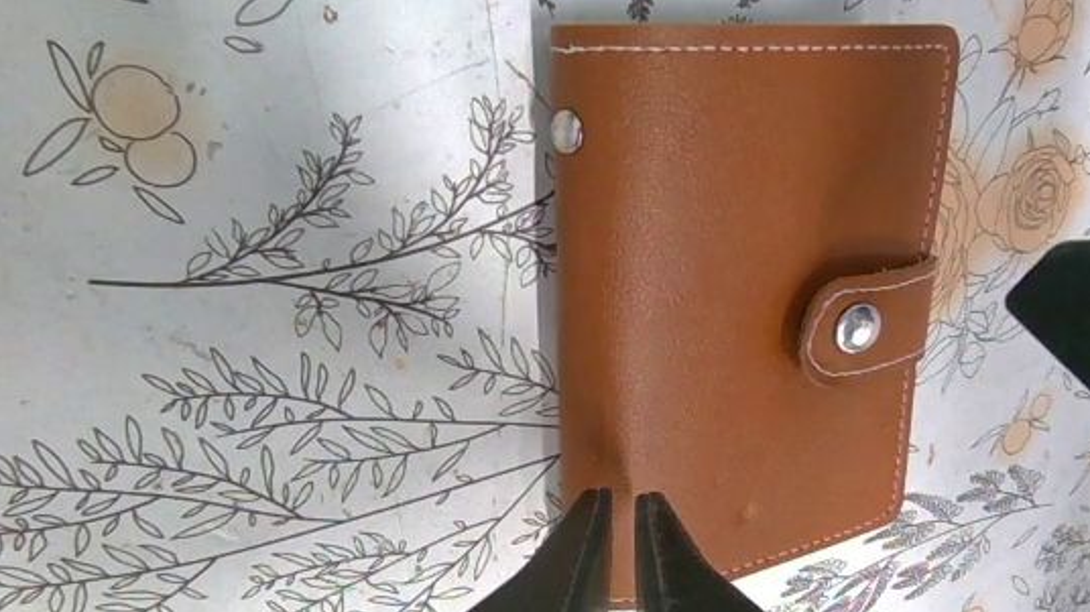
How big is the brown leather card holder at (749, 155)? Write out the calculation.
Real size ≈ 10.5 cm
Opposite edges: (751, 571), (754, 28)
Size in the image = √((754 − 751)² + (571 − 28)²) = 543 px
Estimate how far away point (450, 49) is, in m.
0.134
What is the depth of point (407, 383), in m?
0.149
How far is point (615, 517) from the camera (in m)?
0.161
